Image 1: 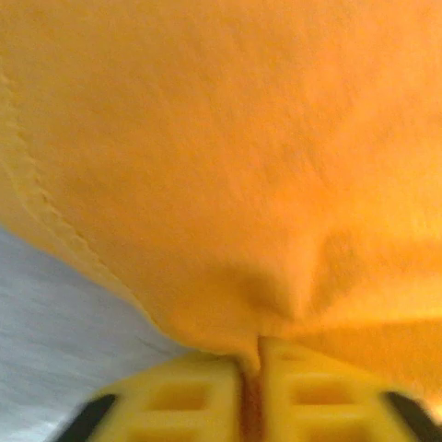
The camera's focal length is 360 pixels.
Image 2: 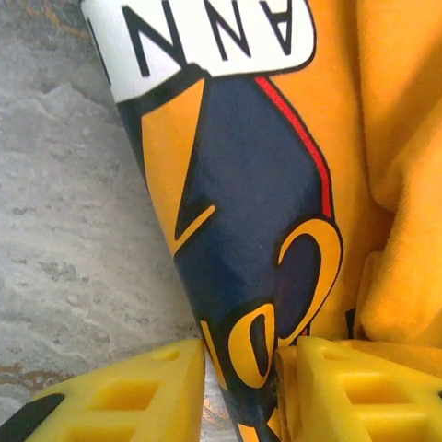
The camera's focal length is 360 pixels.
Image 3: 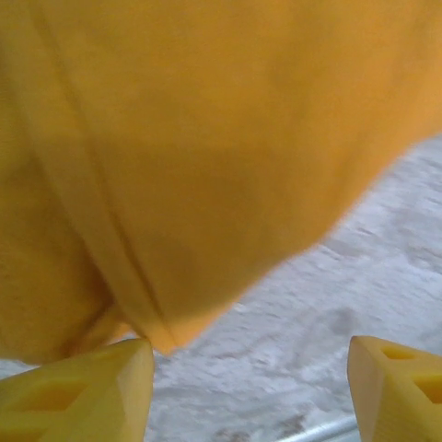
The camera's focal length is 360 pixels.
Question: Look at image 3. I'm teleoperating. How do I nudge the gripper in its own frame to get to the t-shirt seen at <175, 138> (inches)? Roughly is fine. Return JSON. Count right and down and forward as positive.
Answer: {"right_in": -1, "down_in": -2, "forward_in": 0}

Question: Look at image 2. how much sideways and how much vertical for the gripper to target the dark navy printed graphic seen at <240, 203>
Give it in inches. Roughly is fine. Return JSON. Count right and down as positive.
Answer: {"right_in": 0, "down_in": -2}

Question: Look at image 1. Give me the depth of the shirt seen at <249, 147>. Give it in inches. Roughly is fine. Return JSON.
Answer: {"result_in": 3}

